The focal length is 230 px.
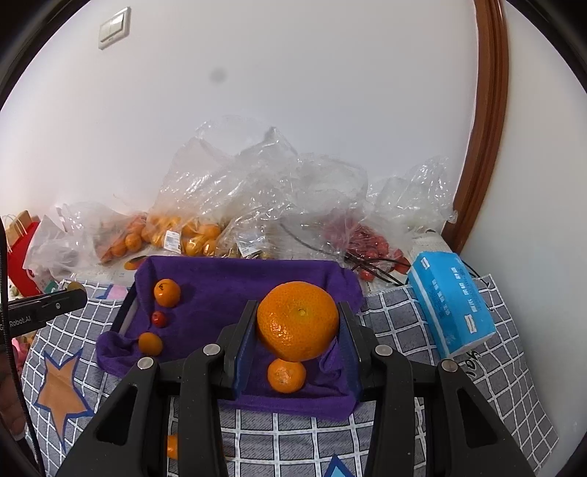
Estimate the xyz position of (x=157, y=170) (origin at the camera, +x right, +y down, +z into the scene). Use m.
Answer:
(-0.303, -0.171, 0.398)

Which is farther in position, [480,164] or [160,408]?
[480,164]

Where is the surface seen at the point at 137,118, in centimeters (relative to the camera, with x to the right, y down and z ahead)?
(-33.0, -27.0, 31.8)

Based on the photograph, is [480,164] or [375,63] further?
[480,164]

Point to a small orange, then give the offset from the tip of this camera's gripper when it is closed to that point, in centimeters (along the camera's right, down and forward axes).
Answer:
(287, 374), offset (-1.2, 9.2, 8.0)

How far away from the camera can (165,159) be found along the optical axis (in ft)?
1.262

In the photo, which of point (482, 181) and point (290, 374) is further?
point (482, 181)

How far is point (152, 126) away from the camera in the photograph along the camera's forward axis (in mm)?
336

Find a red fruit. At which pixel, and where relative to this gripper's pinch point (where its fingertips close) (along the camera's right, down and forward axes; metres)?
(158,318), offset (-0.198, 0.060, 0.137)

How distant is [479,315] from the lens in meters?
0.220

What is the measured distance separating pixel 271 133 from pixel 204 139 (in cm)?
13.7

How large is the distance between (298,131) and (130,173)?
38.6cm

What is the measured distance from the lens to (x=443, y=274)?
10.54 inches

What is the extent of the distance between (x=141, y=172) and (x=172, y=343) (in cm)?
37.7

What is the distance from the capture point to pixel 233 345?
0.260 ft

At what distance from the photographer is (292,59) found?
28.6 cm

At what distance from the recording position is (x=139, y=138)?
34.6 centimetres

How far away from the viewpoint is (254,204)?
34.6 centimetres

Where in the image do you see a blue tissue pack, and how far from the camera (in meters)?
(451, 300), 0.240 meters

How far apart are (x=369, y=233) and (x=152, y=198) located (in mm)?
479

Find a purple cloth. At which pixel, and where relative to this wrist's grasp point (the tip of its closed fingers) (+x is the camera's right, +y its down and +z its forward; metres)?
(234, 286), offset (-0.099, 0.019, 0.208)
